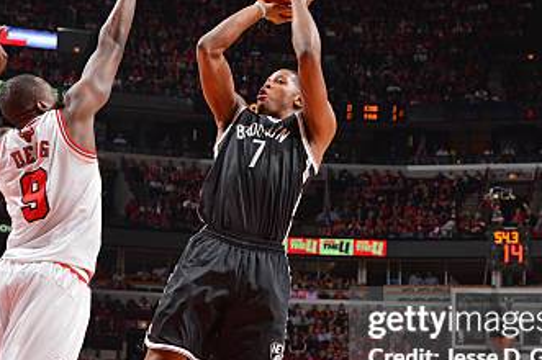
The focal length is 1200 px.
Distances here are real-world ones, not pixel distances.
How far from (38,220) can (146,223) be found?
30.9m

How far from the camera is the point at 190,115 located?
39.3 m

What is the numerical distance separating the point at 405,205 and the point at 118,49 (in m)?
32.5

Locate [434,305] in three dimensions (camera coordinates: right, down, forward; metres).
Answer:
(2.81, 2.15, 20.60)

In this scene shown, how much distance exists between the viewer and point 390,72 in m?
40.8

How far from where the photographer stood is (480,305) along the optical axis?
2064 cm

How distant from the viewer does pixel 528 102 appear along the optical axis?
3833cm

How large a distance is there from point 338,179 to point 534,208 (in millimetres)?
6236

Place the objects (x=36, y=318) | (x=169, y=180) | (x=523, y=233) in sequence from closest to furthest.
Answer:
(x=36, y=318) → (x=523, y=233) → (x=169, y=180)

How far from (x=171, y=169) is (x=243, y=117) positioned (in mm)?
32852

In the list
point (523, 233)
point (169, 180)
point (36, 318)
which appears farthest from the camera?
point (169, 180)

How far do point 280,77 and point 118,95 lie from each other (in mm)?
32630

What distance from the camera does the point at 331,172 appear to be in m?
38.7

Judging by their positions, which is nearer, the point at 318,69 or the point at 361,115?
the point at 318,69

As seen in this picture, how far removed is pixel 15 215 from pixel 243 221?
1.03 metres

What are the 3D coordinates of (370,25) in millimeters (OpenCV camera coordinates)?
(3521, -5450, 42710)

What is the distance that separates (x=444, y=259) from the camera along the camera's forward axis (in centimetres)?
3596

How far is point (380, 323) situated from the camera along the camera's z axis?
21035 mm

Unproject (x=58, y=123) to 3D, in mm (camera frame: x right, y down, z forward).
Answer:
(-888, -236, 5027)

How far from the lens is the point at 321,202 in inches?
1531

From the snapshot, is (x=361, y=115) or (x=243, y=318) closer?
(x=243, y=318)

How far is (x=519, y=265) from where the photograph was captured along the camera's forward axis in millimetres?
27724

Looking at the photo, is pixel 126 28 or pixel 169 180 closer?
pixel 126 28
